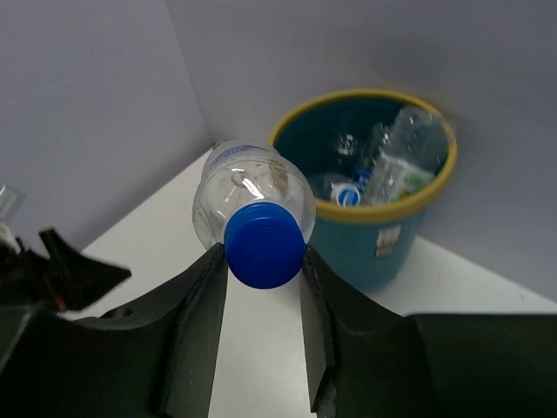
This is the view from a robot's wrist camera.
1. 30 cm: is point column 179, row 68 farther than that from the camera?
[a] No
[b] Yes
[b] Yes
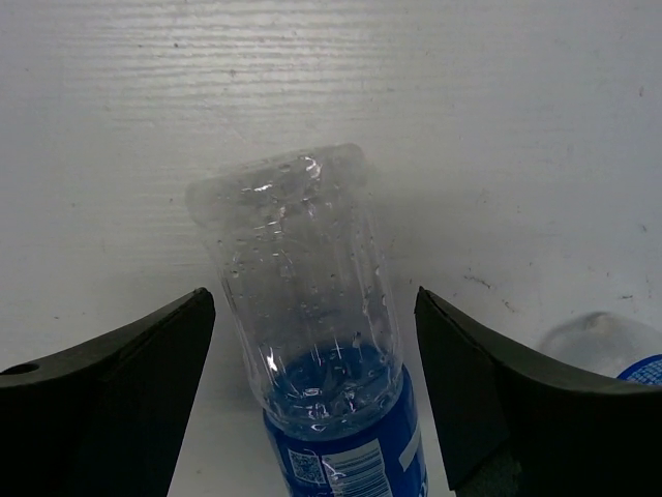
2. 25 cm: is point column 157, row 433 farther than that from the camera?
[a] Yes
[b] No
[b] No
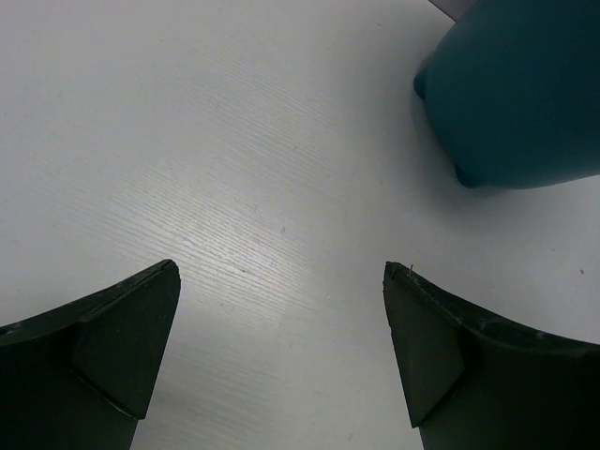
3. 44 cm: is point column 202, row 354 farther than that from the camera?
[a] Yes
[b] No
[b] No
